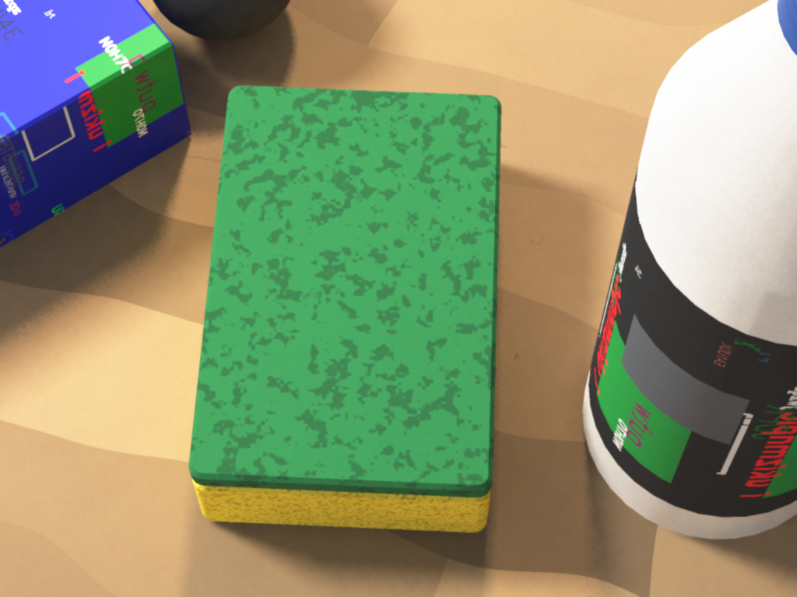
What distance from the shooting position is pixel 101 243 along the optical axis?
0.43m

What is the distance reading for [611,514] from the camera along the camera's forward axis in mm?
395

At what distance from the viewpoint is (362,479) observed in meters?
0.37

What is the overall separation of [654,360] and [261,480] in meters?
0.09

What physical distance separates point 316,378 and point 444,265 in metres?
0.04

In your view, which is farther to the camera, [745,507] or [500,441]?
[500,441]

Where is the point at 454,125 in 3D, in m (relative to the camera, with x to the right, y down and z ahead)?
(0.013, -0.040, 0.406)

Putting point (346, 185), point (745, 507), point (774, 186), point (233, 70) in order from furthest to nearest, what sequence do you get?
point (233, 70) > point (346, 185) > point (745, 507) > point (774, 186)

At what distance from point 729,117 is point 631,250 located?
0.05 meters

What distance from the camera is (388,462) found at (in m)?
0.37

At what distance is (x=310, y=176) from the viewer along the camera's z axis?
0.40 meters

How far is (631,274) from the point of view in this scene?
325 millimetres

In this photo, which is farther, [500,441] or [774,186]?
[500,441]

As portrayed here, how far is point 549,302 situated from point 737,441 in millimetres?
88

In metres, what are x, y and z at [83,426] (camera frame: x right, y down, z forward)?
(-0.073, 0.030, 0.404)

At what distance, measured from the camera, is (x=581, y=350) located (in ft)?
1.35

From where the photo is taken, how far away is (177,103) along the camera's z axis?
424mm

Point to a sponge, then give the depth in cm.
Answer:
(351, 312), 38.5 cm
